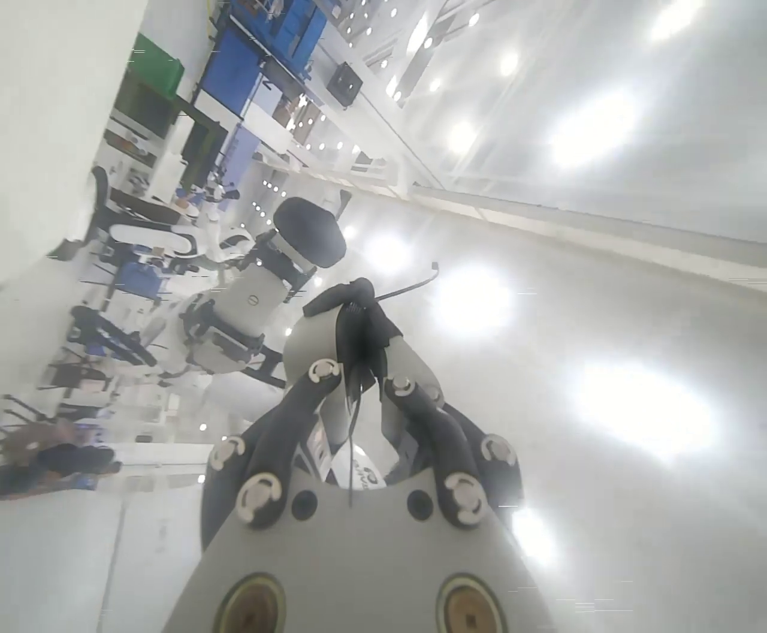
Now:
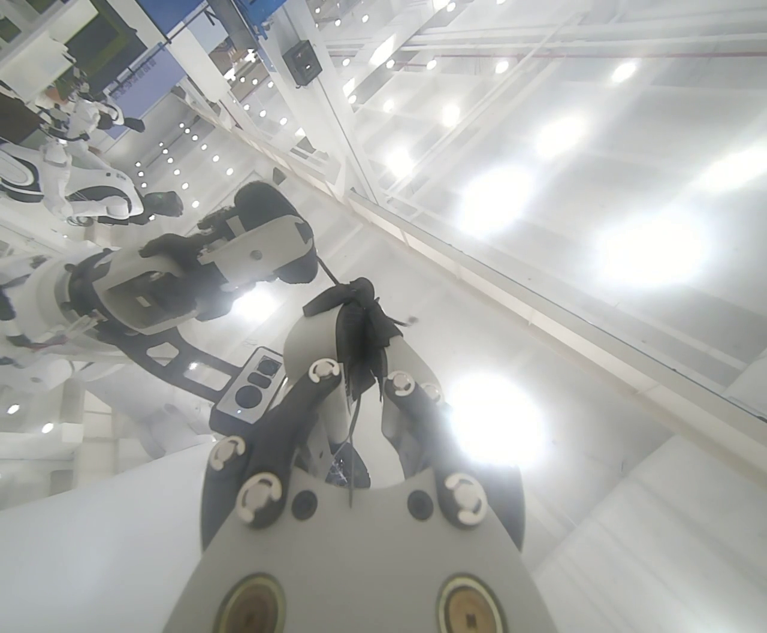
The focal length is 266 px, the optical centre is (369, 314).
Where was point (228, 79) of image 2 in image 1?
[289, 129]
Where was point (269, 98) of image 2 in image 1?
[325, 130]
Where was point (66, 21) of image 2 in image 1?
[178, 137]
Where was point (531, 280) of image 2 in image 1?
[669, 216]
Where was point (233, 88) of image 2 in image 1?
[295, 135]
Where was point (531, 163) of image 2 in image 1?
[635, 69]
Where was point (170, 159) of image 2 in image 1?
[262, 213]
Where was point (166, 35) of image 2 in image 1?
[240, 115]
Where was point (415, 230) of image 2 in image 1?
[492, 202]
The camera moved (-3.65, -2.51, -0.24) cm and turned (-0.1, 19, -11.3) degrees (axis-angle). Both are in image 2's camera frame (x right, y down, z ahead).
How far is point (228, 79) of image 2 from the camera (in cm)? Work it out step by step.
Match in image 1: (289, 129)
Lens distortion: small
Corrected for the turn = (289, 129) rotated by (0.1, -19, 11.3) degrees = (226, 77)
Disparity in x = 226 − 228 = -2 px, too small to triangulate
Depth by eye ≈ 493.5 cm
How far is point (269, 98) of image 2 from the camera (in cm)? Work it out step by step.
Match in image 1: (325, 130)
Lens distortion: small
Corrected for the turn = (325, 130) rotated by (0.1, -19, 11.3) degrees = (269, 97)
Disparity in y = 97 − 98 = -1 px, too small to triangulate
Depth by eye ≈ 550.6 cm
